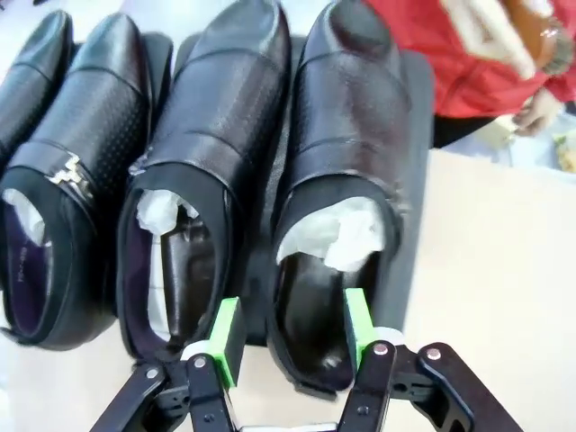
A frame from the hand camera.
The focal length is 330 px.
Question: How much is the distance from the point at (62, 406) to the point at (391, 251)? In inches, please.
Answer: Straight line: 16.4 inches.

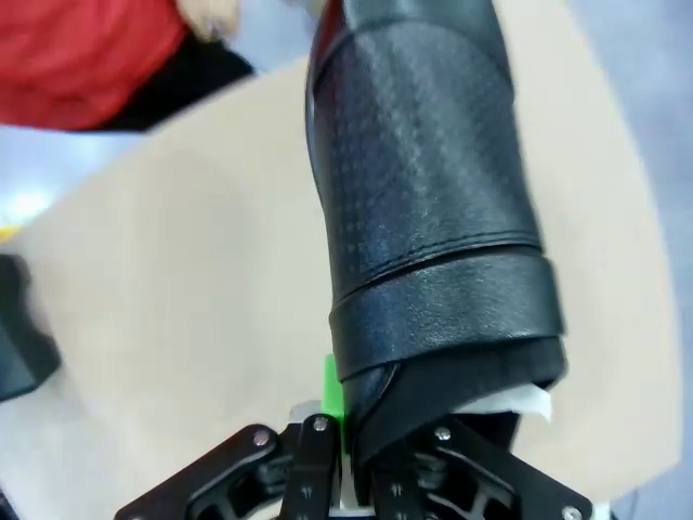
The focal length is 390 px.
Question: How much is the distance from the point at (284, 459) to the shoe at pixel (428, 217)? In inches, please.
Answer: Straight line: 2.9 inches.

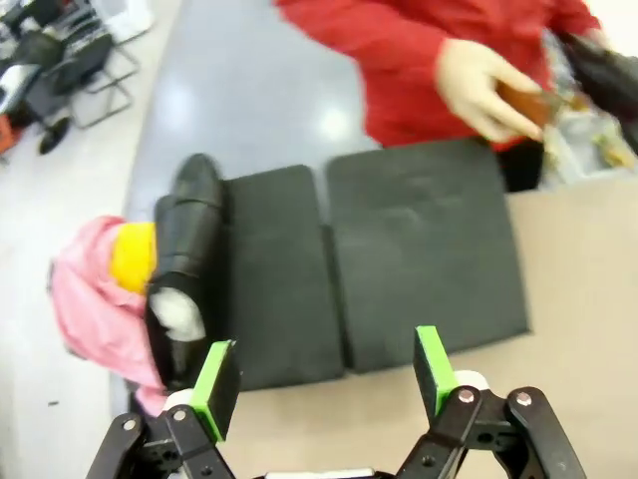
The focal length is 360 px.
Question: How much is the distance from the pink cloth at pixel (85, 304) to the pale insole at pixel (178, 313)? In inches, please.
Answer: Straight line: 21.1 inches.

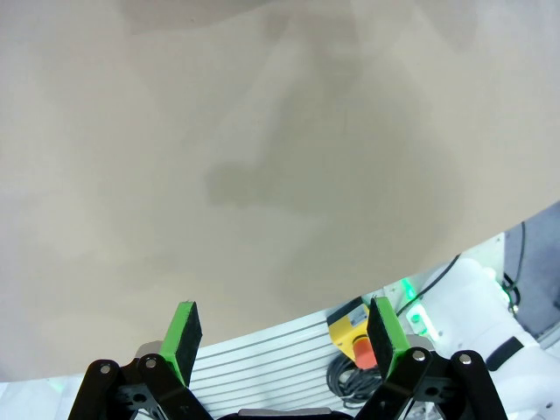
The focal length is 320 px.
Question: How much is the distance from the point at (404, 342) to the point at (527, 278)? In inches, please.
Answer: Straight line: 68.6 inches.

